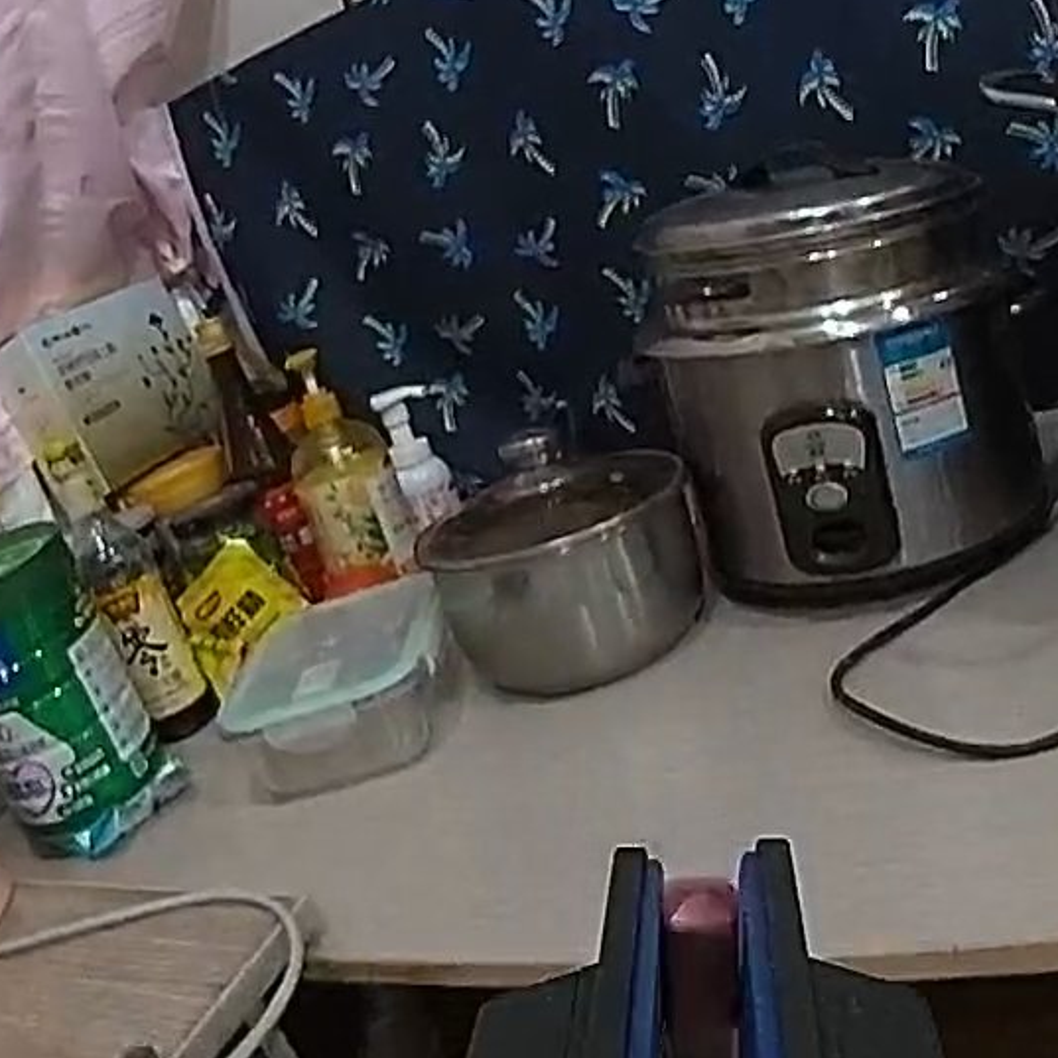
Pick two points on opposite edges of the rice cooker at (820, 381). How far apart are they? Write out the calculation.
True span ~ 22.8 cm
Endpoints: (663, 398), (1018, 361)
Span in pixels = sqrt((1018 - 663)**2 + (398 - 361)**2) = 357 px
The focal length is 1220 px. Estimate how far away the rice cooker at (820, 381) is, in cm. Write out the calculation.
Distance from the camera = focal length * true span / span in pixels = 1220 * 22.8 / 357 = 77.9 cm
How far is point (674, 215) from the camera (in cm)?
76.6
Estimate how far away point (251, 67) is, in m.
1.028
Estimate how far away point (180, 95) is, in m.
1.061
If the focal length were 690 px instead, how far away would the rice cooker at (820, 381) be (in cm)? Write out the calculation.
Distance from the camera = focal length * true span / span in pixels = 690 * 22.8 / 357 = 44.1 cm
